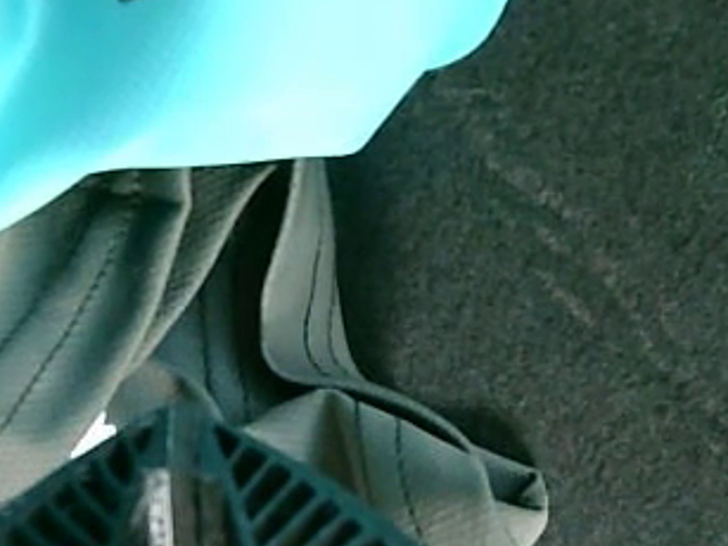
[INFO] more distant of the teal shirt at (152, 43) / the spot at pixel (499, 96): the spot at pixel (499, 96)
[INFO] viewer distance to the spot at pixel (183, 51): 12.7 centimeters
[INFO] depth to the spot at pixel (579, 271): 23.8 centimeters
